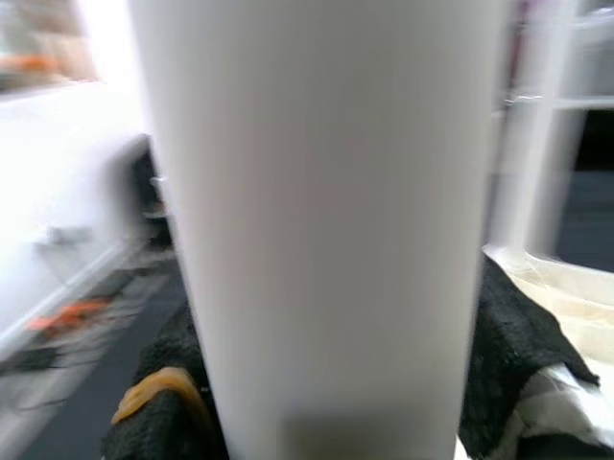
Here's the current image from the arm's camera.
**Depth of point (280, 98) from the viewer? Don't use digits.**
five centimetres

**Roughly how far is point (391, 197) from point (280, 98) in the actual scene? Don't use digits.**
two centimetres

**What's the spatial distance between point (211, 387) and point (354, 111)? Don't use digits.**
five centimetres

**How far away from the viewer does point (211, 387) sit? Don't use digits.**
six centimetres

**what depth is point (218, 421) at
Don't use digits.**
six centimetres

**Compute the norm of the vector from point (218, 421) to point (445, 218). Don't use digits.**
five centimetres

**Check whether the distance from the camera to point (354, 111) is below 10 centimetres. True or false?**
true

**Guess how far point (218, 412) is from the lens. Don't use digits.**
six centimetres

